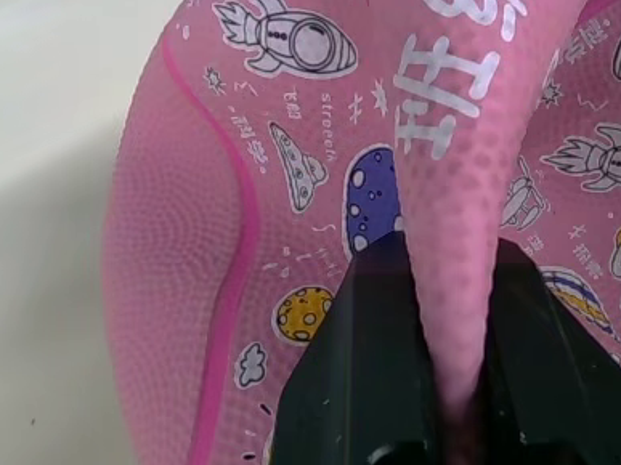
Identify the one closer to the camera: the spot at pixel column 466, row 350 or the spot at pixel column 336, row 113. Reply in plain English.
I'd say the spot at pixel column 466, row 350.
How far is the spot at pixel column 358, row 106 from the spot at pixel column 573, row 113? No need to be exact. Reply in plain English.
Just about 5 cm.
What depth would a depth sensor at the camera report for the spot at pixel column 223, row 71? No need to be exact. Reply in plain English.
12 cm, roughly.
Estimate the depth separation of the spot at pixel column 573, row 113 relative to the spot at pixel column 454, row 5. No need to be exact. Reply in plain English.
That's about 7 cm.
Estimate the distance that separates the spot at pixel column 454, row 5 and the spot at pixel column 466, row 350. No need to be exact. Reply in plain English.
4 cm or so.
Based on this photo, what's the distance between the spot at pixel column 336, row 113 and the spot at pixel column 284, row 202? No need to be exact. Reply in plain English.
Somewhere around 2 cm.
